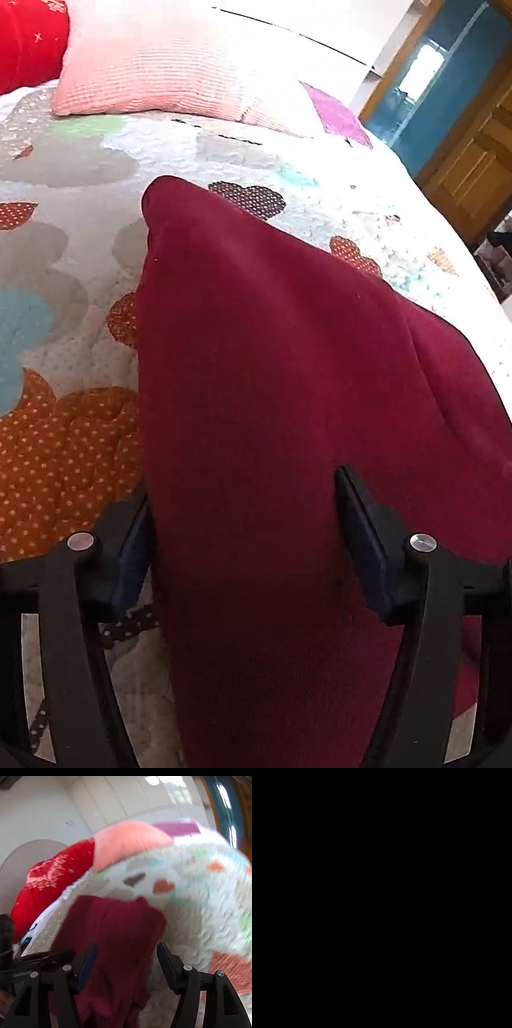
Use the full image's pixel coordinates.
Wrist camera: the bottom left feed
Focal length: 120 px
Distance between the quilt at pixel (211, 911) and the surface at (201, 981) please
Reply in plain English.
Estimated: 16.9 cm.
I need to know which is nearer the camera, the surface at (174, 908) or the surface at (178, 938). Reply in plain English.
The surface at (178, 938) is closer.
Find the distance between the surface at (100, 931) and the camera. Reply in plain English.
17.8 cm, roughly.
From the camera, how far is the quilt at pixel (211, 911)? Reply in plain English.
18.1 cm.
From the camera, how far is the surface at (166, 985)? Reply in plain English.
About 12.5 cm.
Relative to the camera, is the surface at (158, 975) farther off than the surface at (112, 822)?
No
What distance separates the surface at (201, 981) from the camera? Reply in plain English.
It's 5.6 cm away.
